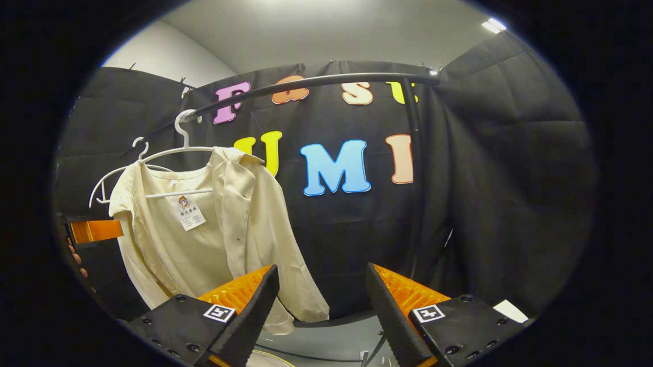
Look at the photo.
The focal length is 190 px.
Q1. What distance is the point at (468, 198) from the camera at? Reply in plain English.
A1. The range from the camera to the point at (468, 198) is 69cm.

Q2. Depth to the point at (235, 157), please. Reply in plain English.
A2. The camera sees the point at (235, 157) at a depth of 32cm.

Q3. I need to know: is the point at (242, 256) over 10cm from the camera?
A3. yep

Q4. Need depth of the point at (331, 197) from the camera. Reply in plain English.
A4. The point at (331, 197) is at a depth of 93cm.

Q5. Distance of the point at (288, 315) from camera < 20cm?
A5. nope

